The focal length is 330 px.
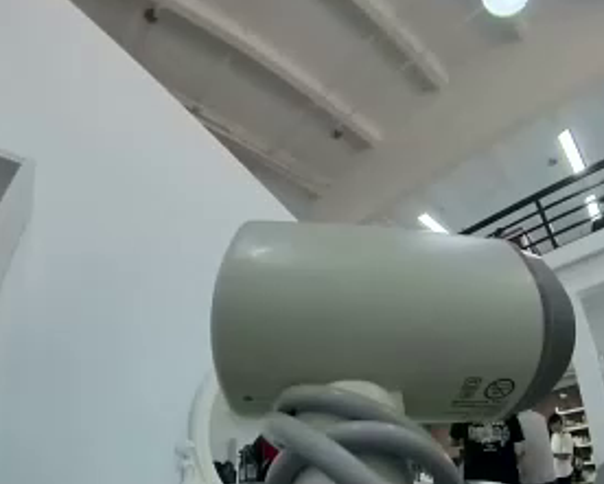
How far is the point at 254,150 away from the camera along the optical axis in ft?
17.728

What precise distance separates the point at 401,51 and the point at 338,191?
242.9 cm

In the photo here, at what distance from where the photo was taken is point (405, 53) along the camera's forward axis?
4.296m

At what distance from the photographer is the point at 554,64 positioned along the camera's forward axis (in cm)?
341.1

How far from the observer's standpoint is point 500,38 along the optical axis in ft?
13.278

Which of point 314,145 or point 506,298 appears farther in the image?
point 314,145

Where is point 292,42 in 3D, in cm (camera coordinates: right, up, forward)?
(-19.3, 269.9, 439.4)

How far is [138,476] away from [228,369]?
1.028 metres

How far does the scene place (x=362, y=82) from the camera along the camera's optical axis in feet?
15.585

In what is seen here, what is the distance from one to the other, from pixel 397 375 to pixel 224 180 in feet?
5.315

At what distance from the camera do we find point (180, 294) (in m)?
1.198

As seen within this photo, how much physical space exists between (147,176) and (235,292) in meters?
1.430

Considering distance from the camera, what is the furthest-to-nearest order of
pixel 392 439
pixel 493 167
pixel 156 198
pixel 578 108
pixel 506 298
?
pixel 493 167 → pixel 578 108 → pixel 156 198 → pixel 506 298 → pixel 392 439

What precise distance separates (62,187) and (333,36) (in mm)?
4238

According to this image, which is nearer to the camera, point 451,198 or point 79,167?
point 79,167

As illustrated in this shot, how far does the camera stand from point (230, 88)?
4.809m

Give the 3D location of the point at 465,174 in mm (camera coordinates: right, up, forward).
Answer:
(2422, 1125, 4734)

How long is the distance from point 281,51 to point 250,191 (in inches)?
143.40

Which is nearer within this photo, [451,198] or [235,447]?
[235,447]

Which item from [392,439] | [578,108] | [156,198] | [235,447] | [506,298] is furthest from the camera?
[578,108]

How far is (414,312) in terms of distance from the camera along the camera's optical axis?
104 millimetres

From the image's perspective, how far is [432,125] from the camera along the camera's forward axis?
4.637 m

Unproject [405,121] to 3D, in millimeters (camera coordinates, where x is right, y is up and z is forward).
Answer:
(1565, 1948, 5085)
